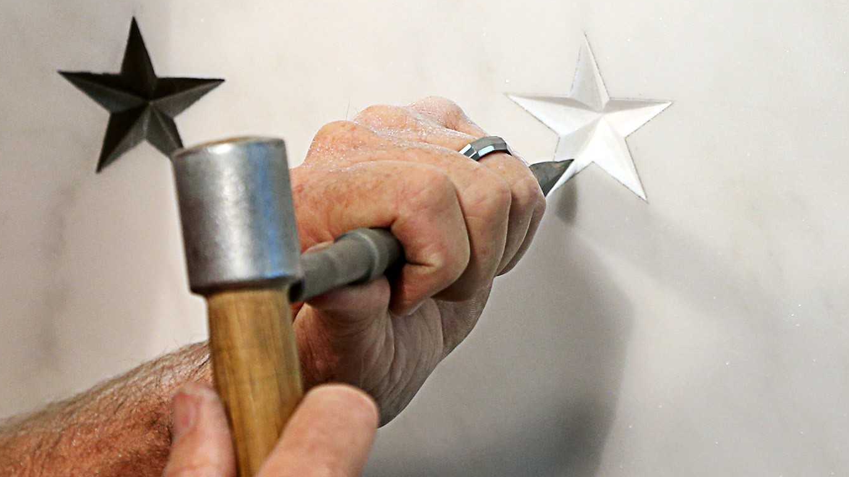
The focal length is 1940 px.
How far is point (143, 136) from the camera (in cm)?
71.9
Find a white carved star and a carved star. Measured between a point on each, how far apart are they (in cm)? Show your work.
White carved star: at (594, 123), depth ~ 64.2 cm
Carved star: at (141, 100), depth ~ 72.0 cm
Difference across the image ~ 15.6 cm
Depth difference = 72.0 - 64.2 = 7.8 cm
Distance = sqrt(difference across the image**2 + depth difference**2) = sqrt(15.6**2 + 7.8**2) = 17.4 cm
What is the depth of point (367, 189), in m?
0.564
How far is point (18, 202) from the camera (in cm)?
72.3
